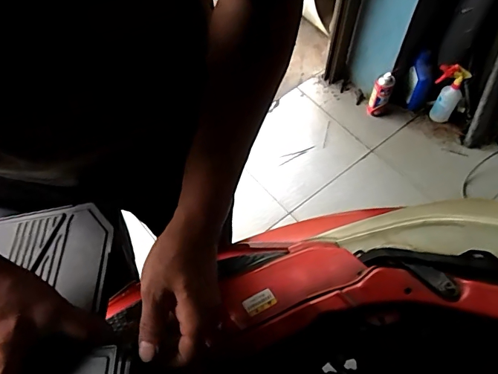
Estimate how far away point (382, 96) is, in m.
1.49
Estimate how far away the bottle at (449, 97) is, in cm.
144.7
